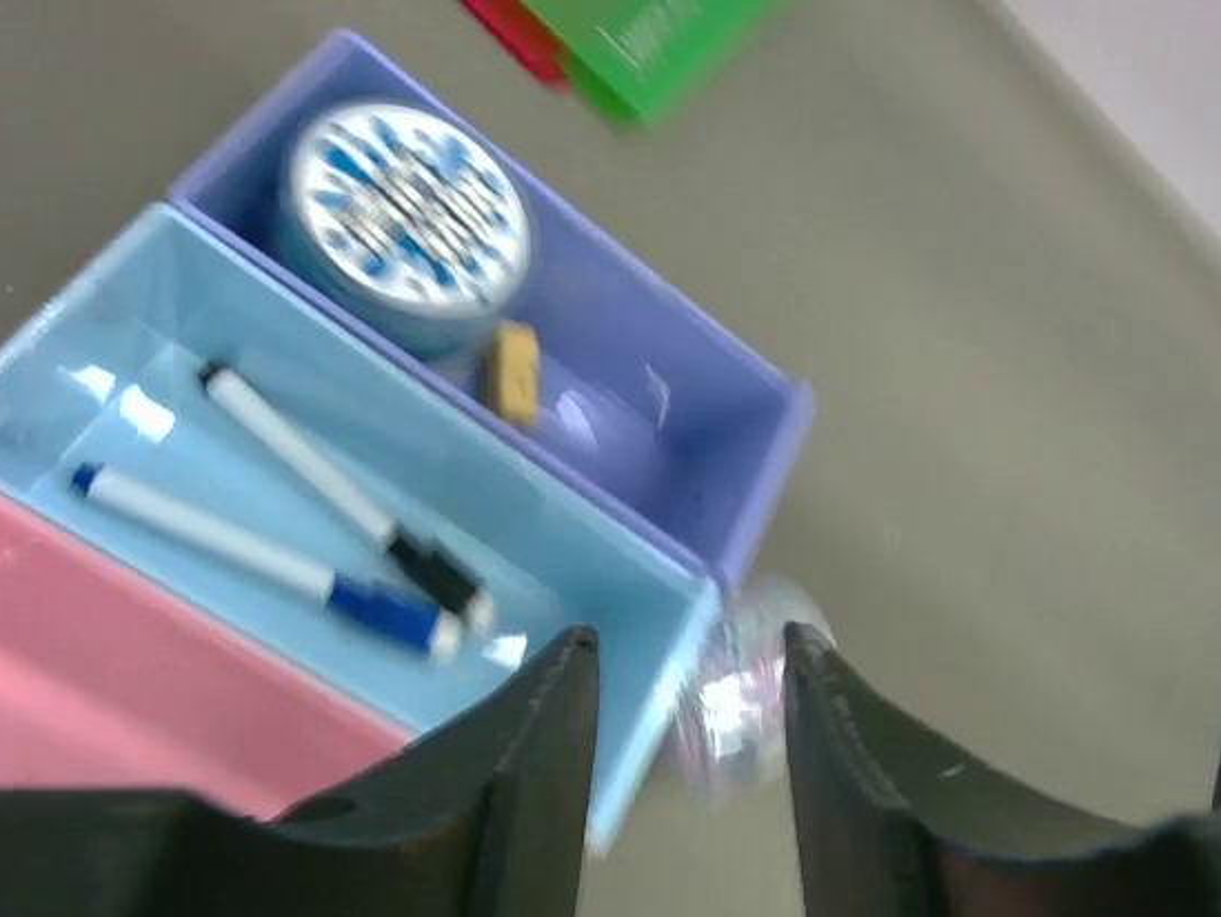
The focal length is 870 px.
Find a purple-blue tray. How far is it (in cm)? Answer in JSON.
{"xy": [667, 422], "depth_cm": 31.9}
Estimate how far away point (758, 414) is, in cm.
28.7
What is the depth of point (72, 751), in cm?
22.4
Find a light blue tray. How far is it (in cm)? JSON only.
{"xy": [96, 378], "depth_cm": 22.1}
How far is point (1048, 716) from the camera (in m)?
0.40
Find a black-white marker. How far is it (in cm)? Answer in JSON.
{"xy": [427, 565], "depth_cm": 26.7}
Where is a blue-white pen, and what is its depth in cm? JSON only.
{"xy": [382, 609], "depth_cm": 25.8}
